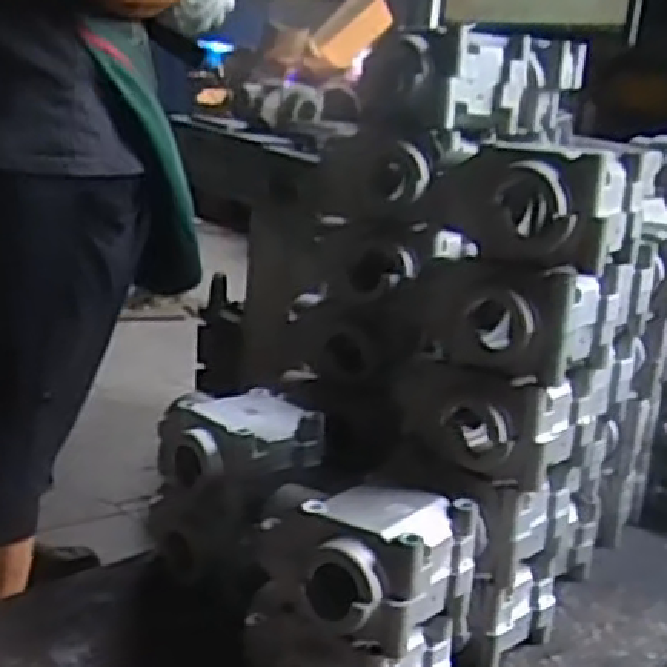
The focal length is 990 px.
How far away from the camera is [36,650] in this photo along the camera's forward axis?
788 millimetres

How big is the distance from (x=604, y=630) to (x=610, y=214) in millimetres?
400

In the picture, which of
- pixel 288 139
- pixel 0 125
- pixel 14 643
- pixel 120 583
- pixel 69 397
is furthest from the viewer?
pixel 288 139

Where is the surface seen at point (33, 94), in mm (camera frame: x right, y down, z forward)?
(-306, -241, 1075)

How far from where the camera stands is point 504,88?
911 mm

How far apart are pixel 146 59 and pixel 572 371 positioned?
0.698 meters

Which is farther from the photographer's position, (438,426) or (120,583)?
(120,583)

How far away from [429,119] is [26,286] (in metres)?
0.543

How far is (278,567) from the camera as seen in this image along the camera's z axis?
70.6 centimetres

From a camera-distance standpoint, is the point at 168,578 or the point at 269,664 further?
the point at 168,578

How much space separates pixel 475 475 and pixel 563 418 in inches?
3.25

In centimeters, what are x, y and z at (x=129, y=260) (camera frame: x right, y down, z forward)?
(-24.7, -8.5, 124.8)

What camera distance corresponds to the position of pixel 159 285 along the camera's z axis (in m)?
1.353

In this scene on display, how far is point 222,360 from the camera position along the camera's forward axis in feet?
8.021

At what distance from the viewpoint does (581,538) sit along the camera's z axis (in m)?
0.973

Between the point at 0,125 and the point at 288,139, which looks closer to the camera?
the point at 0,125

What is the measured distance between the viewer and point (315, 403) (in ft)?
3.362

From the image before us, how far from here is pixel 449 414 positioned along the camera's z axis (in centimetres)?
76.4

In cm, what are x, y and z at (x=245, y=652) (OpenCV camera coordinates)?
(-7.0, 25.2, 76.2)

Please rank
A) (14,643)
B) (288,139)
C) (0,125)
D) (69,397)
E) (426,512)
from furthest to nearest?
(288,139) > (69,397) > (0,125) > (14,643) > (426,512)

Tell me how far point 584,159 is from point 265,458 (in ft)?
1.220

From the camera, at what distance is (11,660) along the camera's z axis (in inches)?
30.47

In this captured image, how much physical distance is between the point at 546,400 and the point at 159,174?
67.6cm
